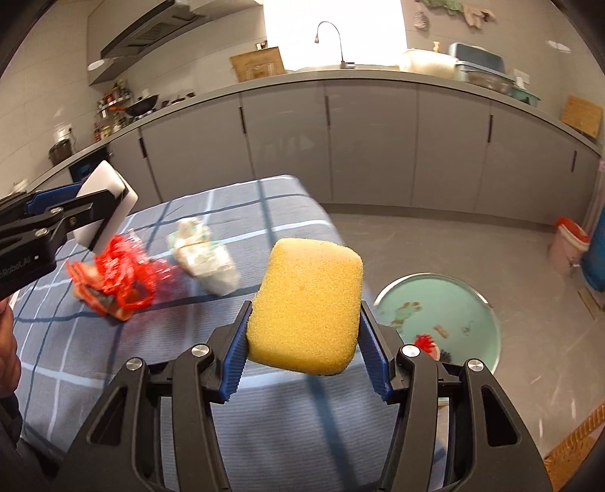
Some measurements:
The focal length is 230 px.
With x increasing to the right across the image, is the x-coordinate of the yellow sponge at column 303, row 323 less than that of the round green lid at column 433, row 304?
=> Yes.
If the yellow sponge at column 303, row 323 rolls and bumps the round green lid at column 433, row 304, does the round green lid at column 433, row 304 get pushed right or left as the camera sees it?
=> Right.
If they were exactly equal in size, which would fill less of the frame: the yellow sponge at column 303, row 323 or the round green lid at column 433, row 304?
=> The round green lid.
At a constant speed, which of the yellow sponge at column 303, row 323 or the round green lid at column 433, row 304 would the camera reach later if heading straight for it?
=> The round green lid.
